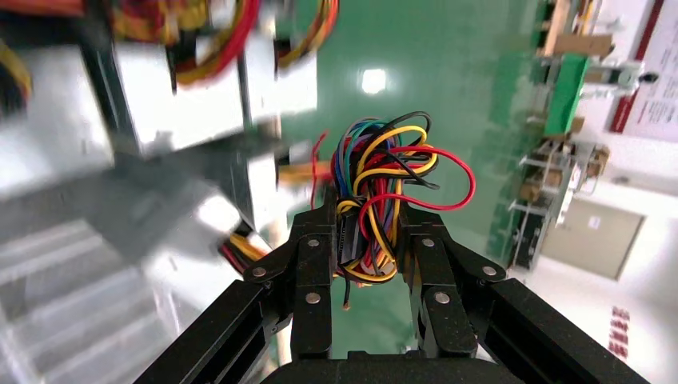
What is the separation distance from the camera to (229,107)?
0.855 feet

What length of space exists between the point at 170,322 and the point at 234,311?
39.0 centimetres

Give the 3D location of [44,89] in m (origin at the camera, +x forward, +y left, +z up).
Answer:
(0.170, 0.146, 0.052)

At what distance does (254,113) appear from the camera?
0.914 ft

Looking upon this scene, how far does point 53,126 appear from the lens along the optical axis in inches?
6.98

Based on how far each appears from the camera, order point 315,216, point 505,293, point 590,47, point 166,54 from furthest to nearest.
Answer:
point 590,47 → point 166,54 → point 315,216 → point 505,293

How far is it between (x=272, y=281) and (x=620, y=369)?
80 mm

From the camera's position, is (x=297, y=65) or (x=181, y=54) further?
(x=297, y=65)

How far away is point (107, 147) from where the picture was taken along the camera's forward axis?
0.201 metres

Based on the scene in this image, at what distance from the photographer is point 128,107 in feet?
0.667

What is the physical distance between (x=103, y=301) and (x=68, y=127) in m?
0.248

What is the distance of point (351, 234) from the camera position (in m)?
0.143

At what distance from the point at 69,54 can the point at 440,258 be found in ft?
0.661

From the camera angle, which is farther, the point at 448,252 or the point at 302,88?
the point at 302,88

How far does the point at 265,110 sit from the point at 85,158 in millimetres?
132

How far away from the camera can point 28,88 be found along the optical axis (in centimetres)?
15.7

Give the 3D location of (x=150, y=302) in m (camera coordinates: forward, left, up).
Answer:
(0.401, 0.221, -0.124)

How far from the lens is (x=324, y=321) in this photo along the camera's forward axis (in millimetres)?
80

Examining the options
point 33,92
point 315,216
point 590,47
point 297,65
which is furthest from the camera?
point 590,47

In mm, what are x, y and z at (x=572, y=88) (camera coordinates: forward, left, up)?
(4917, -3289, 1524)

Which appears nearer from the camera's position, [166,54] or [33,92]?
[33,92]

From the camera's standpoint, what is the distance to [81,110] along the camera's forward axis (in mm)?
185

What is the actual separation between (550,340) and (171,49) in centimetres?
23.9
